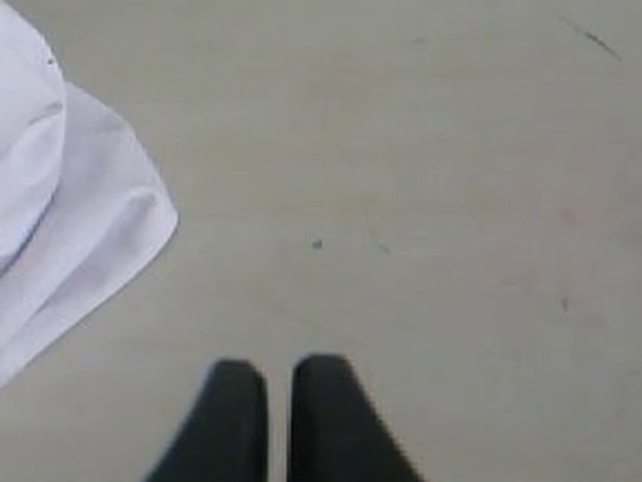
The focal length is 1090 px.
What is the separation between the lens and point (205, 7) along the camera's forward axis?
54.8 centimetres

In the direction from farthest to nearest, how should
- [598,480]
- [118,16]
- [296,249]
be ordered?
[118,16] > [296,249] > [598,480]

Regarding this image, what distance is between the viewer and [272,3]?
1.768 feet

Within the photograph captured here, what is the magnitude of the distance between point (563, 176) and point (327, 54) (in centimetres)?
13.8

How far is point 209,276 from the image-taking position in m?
0.397

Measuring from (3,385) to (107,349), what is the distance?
36 millimetres

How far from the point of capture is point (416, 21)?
1.653 feet

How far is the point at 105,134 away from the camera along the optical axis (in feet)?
1.549

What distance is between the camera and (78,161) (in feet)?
1.515

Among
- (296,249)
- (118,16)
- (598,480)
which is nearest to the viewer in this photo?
(598,480)

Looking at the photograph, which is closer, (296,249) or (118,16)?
(296,249)

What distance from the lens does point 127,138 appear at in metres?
0.464

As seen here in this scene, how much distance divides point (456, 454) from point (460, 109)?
169mm

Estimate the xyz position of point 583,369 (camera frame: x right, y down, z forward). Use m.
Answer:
(0.079, 0.038, 0.339)

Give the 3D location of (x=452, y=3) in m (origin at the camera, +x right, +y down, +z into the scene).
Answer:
(0.062, -0.112, 0.510)

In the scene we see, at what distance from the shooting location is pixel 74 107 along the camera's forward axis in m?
0.480

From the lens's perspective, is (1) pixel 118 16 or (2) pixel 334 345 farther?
(1) pixel 118 16

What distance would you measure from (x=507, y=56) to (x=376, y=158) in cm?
8.5

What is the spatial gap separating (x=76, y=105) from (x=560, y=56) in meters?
0.212

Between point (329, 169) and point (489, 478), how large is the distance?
155mm

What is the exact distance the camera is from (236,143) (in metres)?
0.456

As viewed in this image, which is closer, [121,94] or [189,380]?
[189,380]

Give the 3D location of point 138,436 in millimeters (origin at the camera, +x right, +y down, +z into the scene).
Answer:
(-57, 61, 348)
